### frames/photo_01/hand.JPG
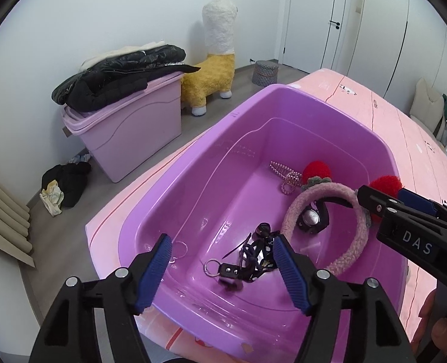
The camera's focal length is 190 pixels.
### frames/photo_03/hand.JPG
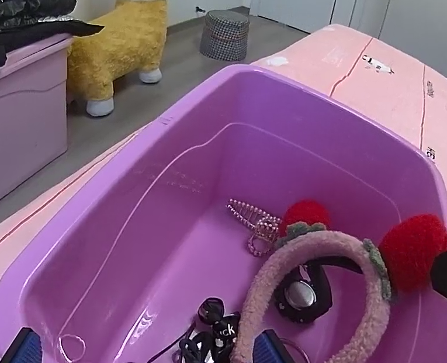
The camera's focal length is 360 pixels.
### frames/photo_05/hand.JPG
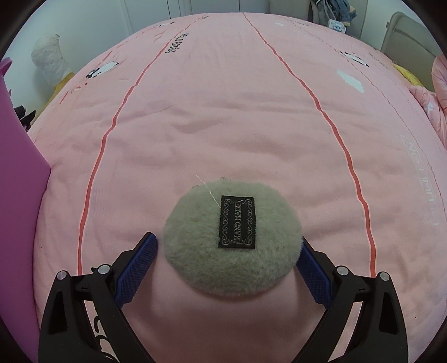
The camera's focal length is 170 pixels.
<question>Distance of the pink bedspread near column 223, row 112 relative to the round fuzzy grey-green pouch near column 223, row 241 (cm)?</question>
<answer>13.3 cm</answer>
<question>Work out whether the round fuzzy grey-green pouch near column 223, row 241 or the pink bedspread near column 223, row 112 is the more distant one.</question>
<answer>the pink bedspread</answer>
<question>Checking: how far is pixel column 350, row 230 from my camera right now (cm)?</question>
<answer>10.4 cm</answer>
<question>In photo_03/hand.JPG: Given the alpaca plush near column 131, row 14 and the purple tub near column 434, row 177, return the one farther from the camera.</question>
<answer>the alpaca plush</answer>
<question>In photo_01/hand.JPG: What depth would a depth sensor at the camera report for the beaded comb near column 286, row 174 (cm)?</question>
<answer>38.2 cm</answer>
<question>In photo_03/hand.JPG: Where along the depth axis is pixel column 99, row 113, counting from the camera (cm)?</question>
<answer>139.1 cm</answer>
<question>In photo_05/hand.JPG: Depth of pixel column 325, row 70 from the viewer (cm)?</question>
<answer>22.7 cm</answer>
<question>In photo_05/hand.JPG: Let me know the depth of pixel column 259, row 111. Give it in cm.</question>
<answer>16.2 cm</answer>
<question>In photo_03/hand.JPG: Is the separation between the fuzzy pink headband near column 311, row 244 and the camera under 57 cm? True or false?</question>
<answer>true</answer>
